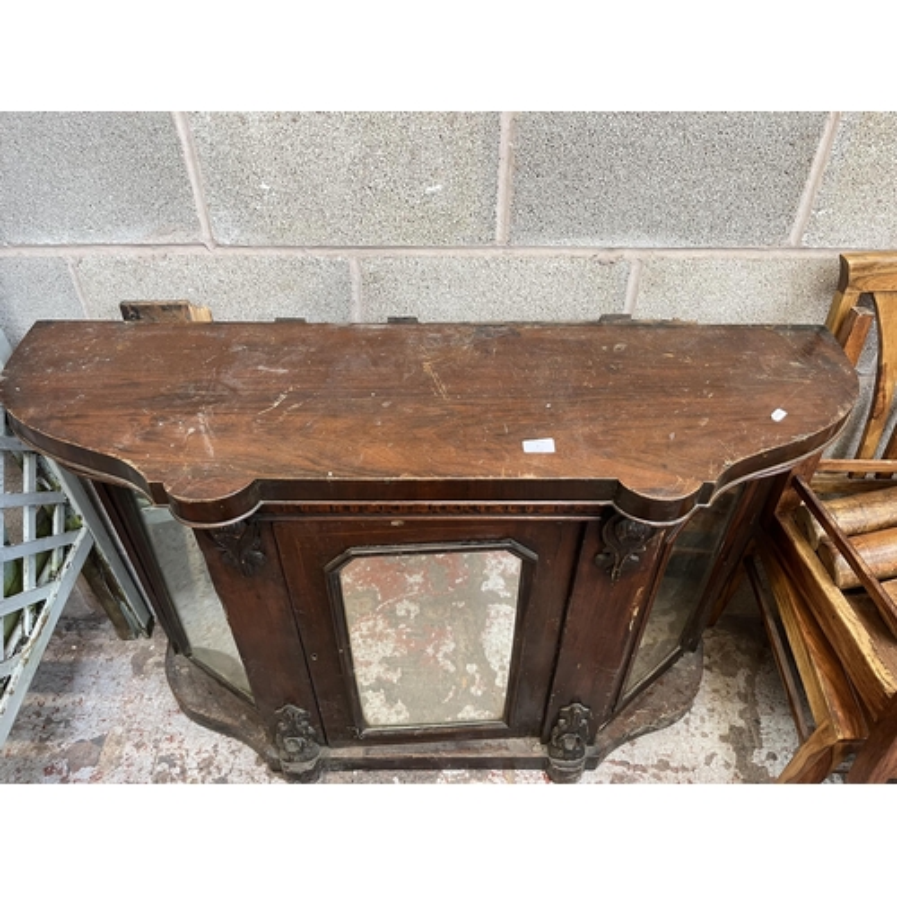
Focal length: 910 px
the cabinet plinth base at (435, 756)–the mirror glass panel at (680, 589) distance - 0.68 metres.
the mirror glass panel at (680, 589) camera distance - 1.94 metres.
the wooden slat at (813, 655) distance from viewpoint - 1.91 metres.
